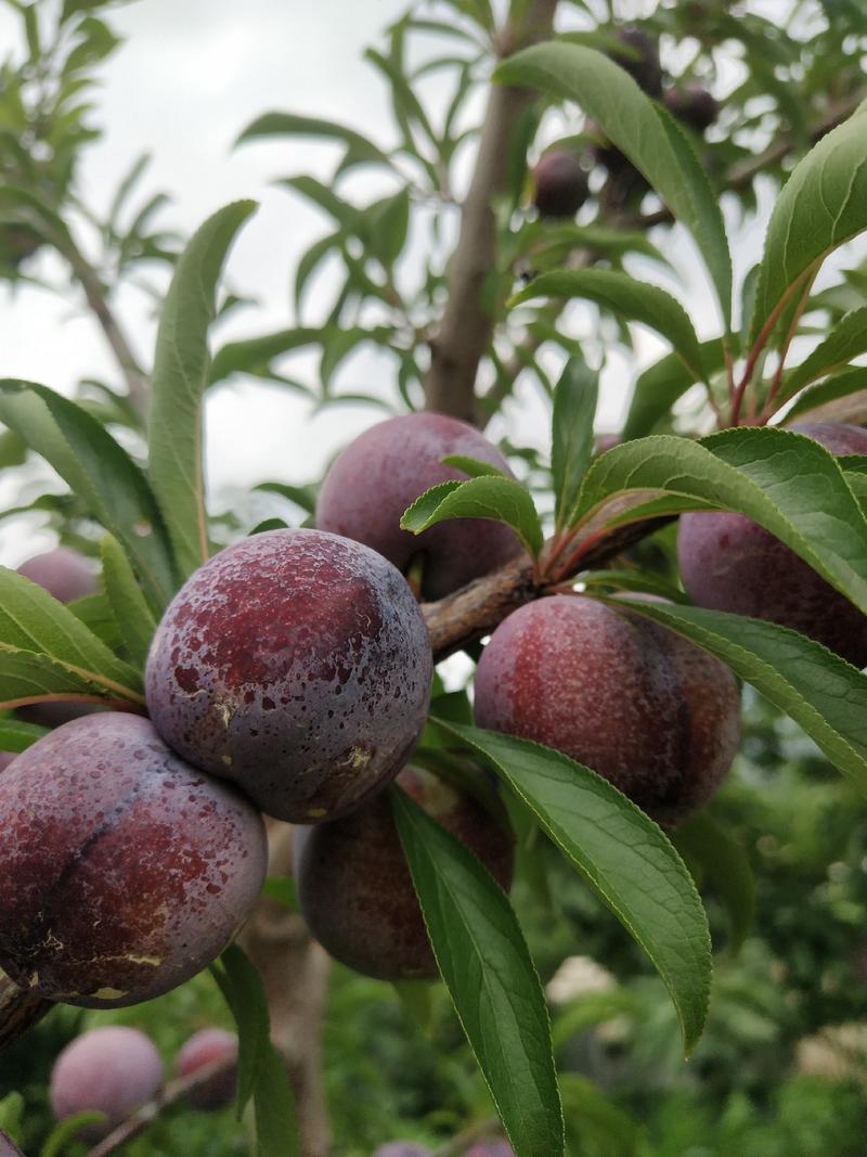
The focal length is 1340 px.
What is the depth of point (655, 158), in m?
0.257
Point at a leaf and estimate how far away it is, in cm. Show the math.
Location: (186, 385)
Edge pixels: (179, 573), (218, 211)
Apparent size = sqrt((218 - 179)**2 + (573 - 211)**2) = 364 px
Real size ~ 7.3 cm
Distance from the camera = focal length * real size / apparent size = 1340 * 7.3 / 364 = 26.9 cm
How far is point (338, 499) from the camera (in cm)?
28.0
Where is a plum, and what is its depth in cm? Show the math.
Location: (294, 671)
Edge pixels: (222, 551), (365, 796)
Apparent size = sqrt((365 - 222)**2 + (796 - 551)**2) = 284 px
Real size ~ 4.7 cm
Distance from the camera = focal length * real size / apparent size = 1340 * 4.7 / 284 = 22.2 cm
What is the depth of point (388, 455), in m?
0.277
